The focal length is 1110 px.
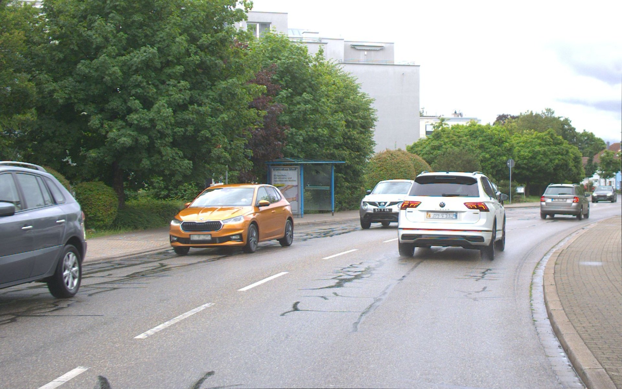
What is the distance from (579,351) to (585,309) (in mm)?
3414

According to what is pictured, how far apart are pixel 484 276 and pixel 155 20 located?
57.7ft

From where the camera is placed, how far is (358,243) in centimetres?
2621

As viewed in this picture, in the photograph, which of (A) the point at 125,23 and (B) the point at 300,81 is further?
(B) the point at 300,81

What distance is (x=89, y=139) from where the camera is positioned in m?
36.3

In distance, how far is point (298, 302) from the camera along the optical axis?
13636 millimetres

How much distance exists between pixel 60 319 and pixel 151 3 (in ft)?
71.4

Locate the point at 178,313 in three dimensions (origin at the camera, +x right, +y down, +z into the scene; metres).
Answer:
(-1.46, 1.37, 12.42)

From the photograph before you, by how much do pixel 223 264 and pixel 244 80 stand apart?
13670mm

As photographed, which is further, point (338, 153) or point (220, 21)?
point (338, 153)

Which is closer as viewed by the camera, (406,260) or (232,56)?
(406,260)

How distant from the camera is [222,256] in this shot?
2193 cm

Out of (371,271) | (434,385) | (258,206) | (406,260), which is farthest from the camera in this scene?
(258,206)

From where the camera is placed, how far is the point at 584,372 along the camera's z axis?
898cm

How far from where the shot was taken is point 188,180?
35.0 meters

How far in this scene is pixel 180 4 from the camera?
32232 millimetres

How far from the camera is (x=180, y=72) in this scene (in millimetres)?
32182

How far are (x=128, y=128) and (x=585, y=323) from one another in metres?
21.4

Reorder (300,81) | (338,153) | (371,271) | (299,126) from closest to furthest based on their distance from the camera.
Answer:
(371,271) < (299,126) < (300,81) < (338,153)

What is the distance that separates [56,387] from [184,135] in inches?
981

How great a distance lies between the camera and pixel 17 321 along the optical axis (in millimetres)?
11819

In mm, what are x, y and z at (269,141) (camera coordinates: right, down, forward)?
(-1568, -1914, 43936)

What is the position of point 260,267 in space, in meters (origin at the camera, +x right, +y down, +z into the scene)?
(-0.81, 1.29, 18.68)
